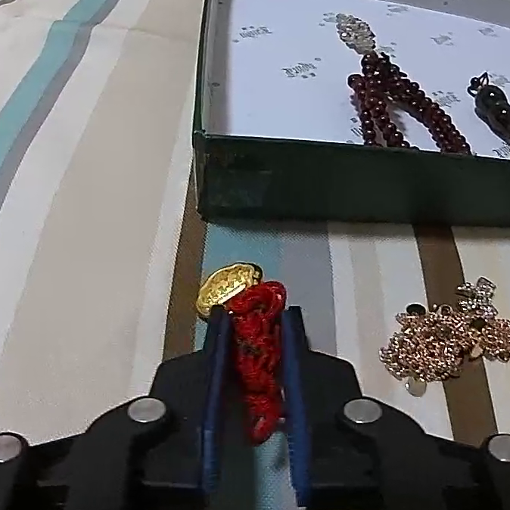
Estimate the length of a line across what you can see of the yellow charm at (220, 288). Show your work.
Physical span ≈ 2.1 cm
Edges: (196, 305), (254, 265)
Span in pixels = √((254 − 196)² + (305 − 265)²) = 70 px
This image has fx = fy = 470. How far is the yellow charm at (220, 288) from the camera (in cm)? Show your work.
Distance = focal length × physical span ÷ span in pixels = 470 × 2.1 ÷ 70 = 14.1 cm
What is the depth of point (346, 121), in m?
0.20
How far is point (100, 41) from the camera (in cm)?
22.7
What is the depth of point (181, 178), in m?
0.17
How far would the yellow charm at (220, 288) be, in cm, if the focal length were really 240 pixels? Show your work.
Distance = focal length × physical span ÷ span in pixels = 240 × 2.1 ÷ 70 = 7.2 cm
